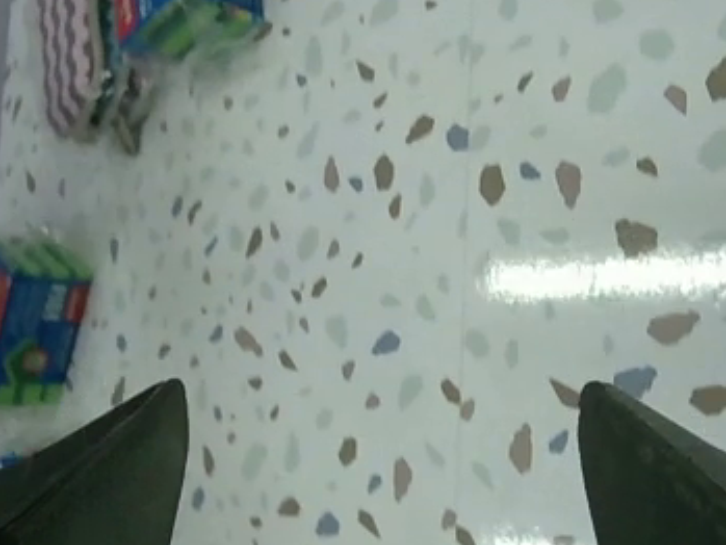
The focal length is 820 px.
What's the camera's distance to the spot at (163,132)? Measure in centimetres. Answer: I'd estimate 59.0 cm.
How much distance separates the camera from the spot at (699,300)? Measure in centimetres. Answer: Roughly 29.8 cm.
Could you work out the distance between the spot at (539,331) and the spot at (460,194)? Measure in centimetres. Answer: About 7.9 cm, straight-line.
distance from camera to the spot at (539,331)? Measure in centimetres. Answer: 34.7 cm.
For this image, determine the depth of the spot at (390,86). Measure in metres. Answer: Approximately 0.429 m.
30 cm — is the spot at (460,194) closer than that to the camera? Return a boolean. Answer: False
